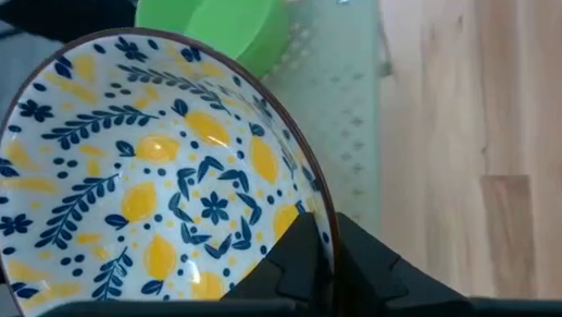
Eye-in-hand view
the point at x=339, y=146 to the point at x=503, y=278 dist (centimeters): 19.7
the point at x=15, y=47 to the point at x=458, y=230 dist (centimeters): 253.3
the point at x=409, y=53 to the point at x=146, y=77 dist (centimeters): 31.7
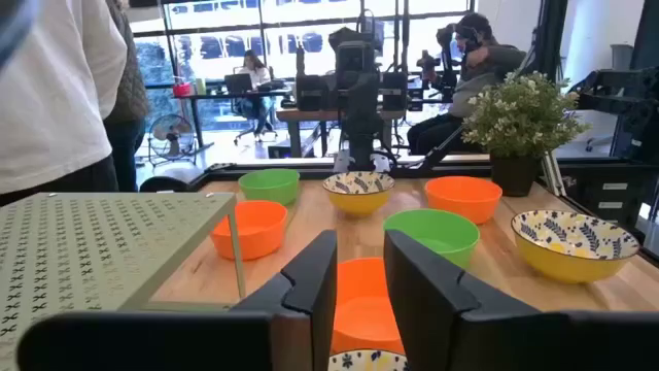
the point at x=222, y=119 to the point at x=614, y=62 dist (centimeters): 388.3
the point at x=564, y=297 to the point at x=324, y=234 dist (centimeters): 37.2
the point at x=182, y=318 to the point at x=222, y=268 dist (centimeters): 43.7
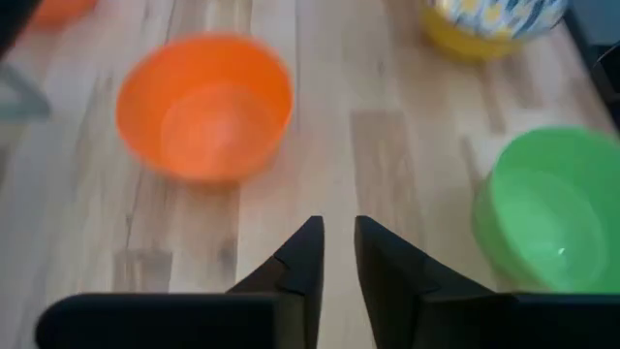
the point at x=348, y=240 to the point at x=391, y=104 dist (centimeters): 12.6
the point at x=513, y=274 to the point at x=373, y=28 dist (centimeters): 24.4
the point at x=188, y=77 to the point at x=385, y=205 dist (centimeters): 18.4
